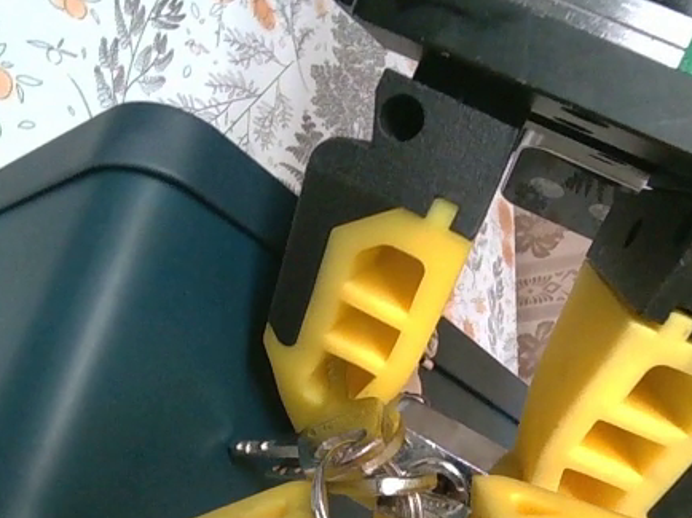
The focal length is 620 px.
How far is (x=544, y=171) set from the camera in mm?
171

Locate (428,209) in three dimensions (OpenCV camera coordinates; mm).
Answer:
(11, -7, 85)

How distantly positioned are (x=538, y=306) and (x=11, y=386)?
61.0cm

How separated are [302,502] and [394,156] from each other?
4.8 cm

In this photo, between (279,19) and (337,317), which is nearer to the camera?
(337,317)

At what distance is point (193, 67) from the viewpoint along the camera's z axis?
1.112 feet

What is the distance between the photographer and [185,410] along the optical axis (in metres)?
0.105

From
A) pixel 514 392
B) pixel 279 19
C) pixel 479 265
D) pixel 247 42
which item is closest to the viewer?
pixel 514 392

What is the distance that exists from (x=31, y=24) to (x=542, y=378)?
0.846ft

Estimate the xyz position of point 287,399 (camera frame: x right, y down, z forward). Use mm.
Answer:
(-10, 25, 112)

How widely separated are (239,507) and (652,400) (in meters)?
0.061

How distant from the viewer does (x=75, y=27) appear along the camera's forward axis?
0.286 metres

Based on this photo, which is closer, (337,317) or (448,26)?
(448,26)

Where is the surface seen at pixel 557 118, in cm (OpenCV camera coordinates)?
(2.9, -1.9, 8.5)

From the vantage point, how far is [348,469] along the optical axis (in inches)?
3.71

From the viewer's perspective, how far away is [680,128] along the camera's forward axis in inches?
2.76

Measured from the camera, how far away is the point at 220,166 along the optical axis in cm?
11.4

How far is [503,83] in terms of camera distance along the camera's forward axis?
0.077 meters

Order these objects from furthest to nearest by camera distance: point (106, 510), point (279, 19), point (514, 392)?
point (279, 19) → point (514, 392) → point (106, 510)

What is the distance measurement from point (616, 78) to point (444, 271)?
0.034 meters

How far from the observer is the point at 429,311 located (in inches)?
3.67

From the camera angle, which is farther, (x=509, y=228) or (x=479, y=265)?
(x=509, y=228)
